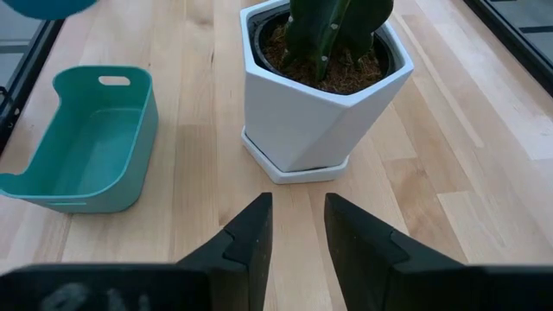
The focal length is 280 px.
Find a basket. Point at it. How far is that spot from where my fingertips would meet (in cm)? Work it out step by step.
Where the fingertips would meet: pixel (303, 201), depth ≈ 10.9 cm
Basket: pixel (86, 148), depth ≈ 31.2 cm
Ahead = object depth - fingertip depth = 31.2 - 10.9 = 20.3 cm
Right of the fingertips ≈ -22.3 cm
Down from the fingertips ≈ -2.5 cm
Straight-line distance = √(ahead² + right² + down²) = √(20.3² + (-22.3)² + (-2.5)²) = 30.3 cm
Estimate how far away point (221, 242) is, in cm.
6.5
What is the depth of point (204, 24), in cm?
45.2
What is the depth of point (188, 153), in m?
0.317
